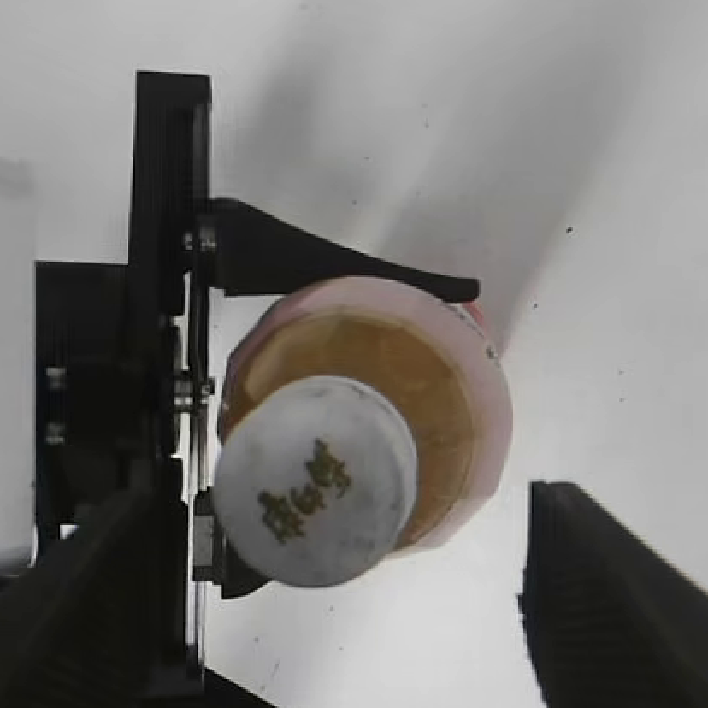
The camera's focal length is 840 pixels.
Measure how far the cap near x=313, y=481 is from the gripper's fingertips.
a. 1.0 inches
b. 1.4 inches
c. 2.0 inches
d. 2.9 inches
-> a
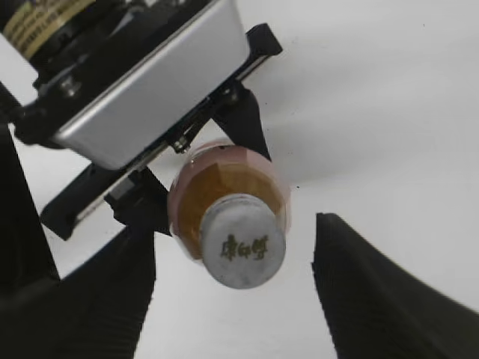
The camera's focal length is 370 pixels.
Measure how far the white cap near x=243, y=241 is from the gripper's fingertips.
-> 0.8 inches
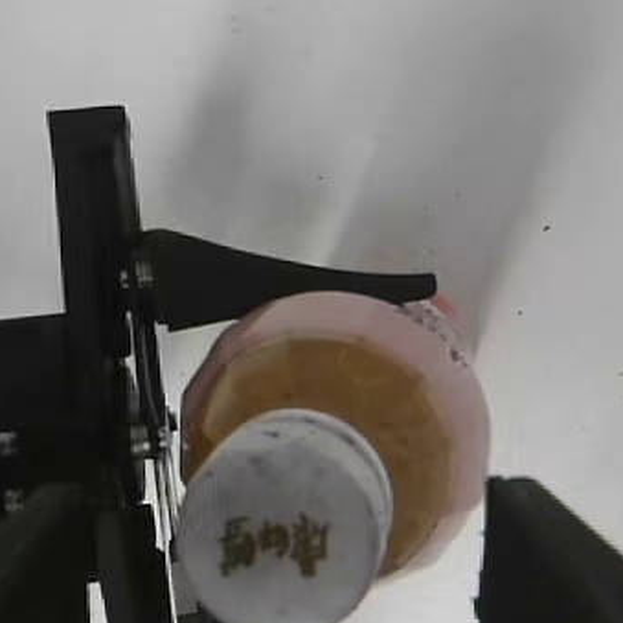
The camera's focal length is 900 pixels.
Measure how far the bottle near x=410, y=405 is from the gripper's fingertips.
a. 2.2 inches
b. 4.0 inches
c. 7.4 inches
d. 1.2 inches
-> d
